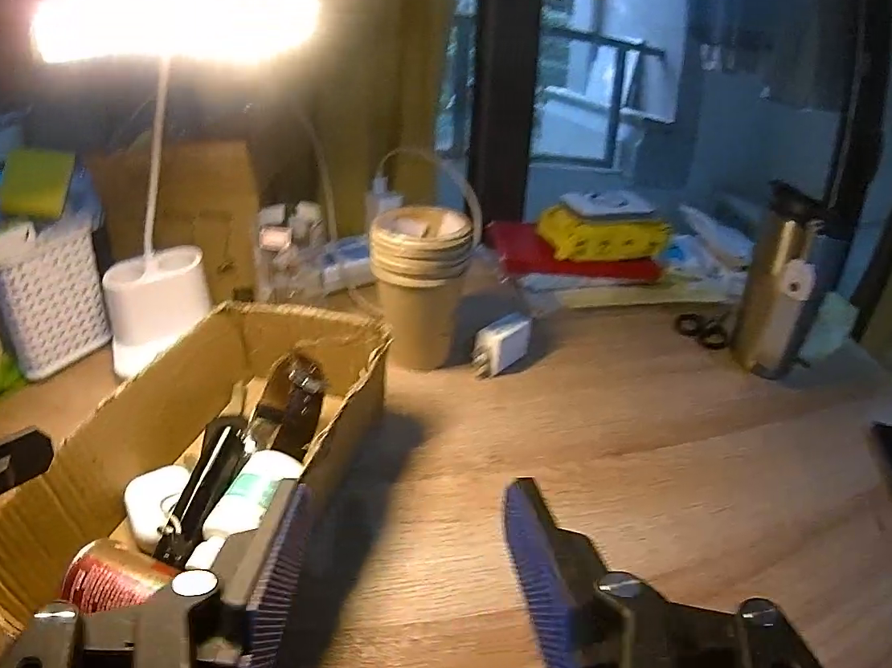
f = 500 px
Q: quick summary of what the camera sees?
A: A gripper over a wooden desk with an open box of assorted items, a lit lamp, stacked paper cups and other clutter by a window.
Q: What would a ruler say the charger plug @ (x=501, y=343) is, lengthwise? In centimeters, please. No need to be exact. Leave out the unit.
A: 6
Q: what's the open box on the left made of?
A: Brown cardboard
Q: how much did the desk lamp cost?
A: Can't tell the lamp's price from a photo.
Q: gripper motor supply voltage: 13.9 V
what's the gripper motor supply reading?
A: It's reading 13.9 V.
